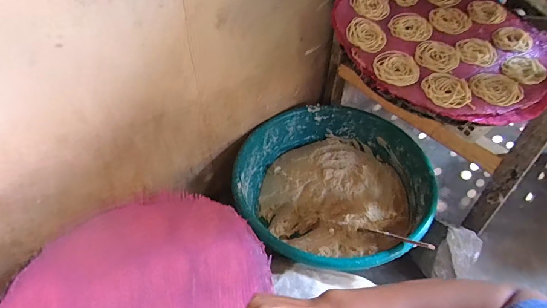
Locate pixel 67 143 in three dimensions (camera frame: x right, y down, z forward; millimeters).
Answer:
(-316, -17, 557)

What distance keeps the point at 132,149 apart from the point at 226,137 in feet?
0.691

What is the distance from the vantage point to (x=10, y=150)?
0.506m

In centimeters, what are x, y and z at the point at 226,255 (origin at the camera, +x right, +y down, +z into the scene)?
(-6.6, 14.7, 50.9)

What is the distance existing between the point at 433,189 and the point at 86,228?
636 millimetres

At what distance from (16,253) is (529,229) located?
1113mm

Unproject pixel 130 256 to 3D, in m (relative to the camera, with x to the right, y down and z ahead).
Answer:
(-0.203, 0.147, 0.515)

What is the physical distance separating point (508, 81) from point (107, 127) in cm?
63.4

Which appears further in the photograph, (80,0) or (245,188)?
(245,188)

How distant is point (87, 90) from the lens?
0.533m

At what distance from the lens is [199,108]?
0.698 meters

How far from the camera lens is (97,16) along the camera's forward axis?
1.595ft

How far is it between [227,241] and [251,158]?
0.322m

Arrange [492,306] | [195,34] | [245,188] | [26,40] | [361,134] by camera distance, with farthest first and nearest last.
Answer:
[361,134] → [245,188] → [195,34] → [26,40] → [492,306]

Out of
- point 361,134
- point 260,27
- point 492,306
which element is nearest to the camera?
point 492,306

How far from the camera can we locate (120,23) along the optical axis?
51.1cm

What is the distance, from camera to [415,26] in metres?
0.560

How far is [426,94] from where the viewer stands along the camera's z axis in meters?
0.478

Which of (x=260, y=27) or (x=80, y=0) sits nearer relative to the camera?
(x=80, y=0)

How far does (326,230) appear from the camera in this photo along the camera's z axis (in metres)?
0.746

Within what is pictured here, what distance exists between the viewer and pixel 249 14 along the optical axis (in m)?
0.645

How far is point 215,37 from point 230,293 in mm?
432

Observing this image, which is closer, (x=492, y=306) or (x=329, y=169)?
(x=492, y=306)
